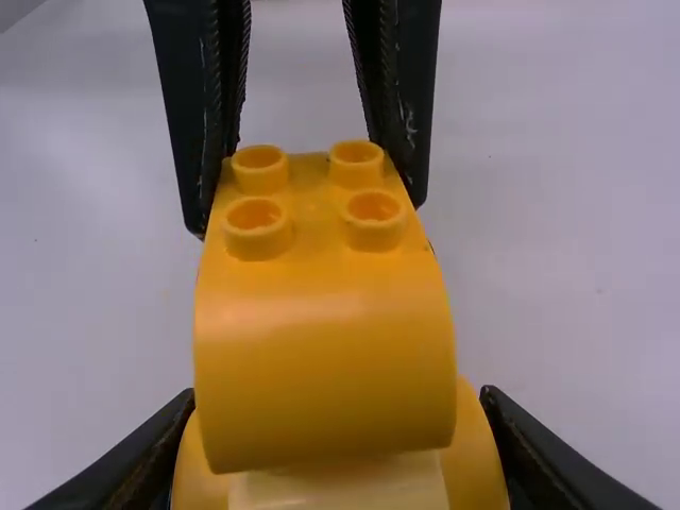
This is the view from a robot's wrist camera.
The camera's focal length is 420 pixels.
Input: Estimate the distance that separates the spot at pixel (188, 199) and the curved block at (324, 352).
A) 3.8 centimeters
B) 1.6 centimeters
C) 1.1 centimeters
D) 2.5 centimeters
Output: A) 3.8 centimeters
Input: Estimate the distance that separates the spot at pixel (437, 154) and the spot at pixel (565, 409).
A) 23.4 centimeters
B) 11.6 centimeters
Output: B) 11.6 centimeters
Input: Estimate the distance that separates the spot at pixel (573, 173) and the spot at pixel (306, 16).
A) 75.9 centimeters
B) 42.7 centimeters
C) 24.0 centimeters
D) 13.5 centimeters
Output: C) 24.0 centimeters
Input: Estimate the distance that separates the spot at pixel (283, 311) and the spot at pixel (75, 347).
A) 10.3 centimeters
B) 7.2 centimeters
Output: A) 10.3 centimeters
